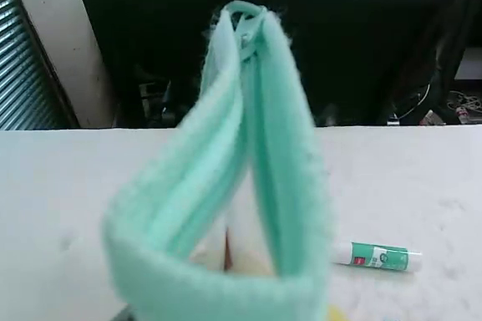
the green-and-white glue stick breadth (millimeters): 19
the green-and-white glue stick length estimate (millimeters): 75
